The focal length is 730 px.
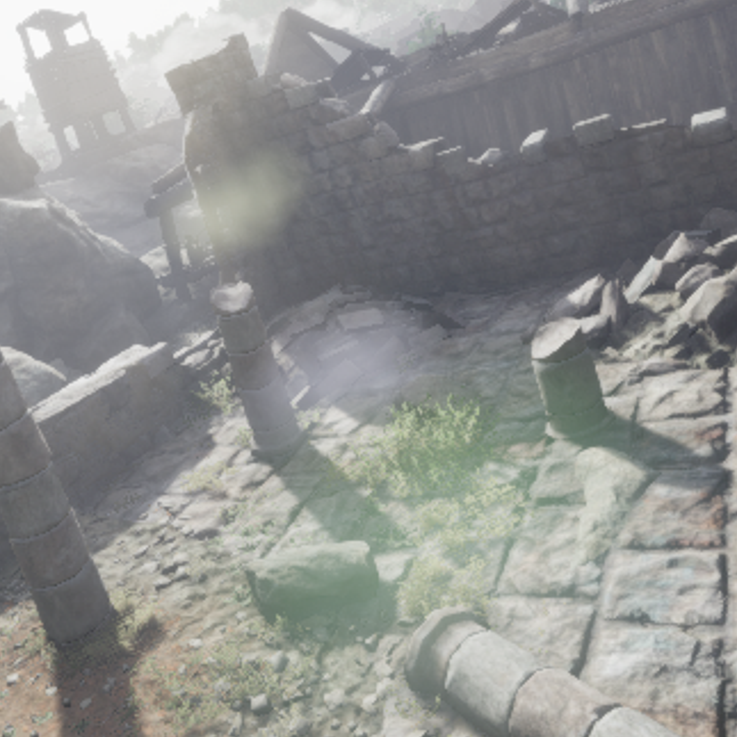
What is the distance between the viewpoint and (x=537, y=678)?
4955 millimetres

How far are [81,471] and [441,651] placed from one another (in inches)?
248

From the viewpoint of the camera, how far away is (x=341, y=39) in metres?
23.6

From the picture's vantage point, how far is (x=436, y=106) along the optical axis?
59.7 ft

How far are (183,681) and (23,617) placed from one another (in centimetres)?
253

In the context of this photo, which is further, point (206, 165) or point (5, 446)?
point (206, 165)

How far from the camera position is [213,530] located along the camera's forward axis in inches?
334

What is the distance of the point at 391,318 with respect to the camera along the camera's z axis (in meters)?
12.3

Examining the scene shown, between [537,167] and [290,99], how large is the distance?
4.55 m

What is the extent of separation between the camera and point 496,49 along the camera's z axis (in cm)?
1716

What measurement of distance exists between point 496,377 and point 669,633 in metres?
4.81

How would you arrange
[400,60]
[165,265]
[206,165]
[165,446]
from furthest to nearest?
[165,265] > [400,60] > [206,165] > [165,446]

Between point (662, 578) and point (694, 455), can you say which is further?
point (694, 455)

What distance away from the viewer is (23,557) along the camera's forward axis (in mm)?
6387

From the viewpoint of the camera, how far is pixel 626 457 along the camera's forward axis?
7340 millimetres

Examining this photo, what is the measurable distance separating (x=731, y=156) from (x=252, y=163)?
7.92m

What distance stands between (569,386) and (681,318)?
2.31 meters

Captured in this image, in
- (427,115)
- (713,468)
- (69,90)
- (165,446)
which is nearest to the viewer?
(713,468)

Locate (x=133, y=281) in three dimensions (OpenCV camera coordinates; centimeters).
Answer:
(-640, -241, 1896)

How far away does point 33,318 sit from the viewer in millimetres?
16983

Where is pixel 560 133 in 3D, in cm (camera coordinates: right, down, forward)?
(448, -571, 1755)

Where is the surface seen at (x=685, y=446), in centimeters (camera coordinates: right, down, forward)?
(290, 65, 742)

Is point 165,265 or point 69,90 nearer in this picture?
point 165,265
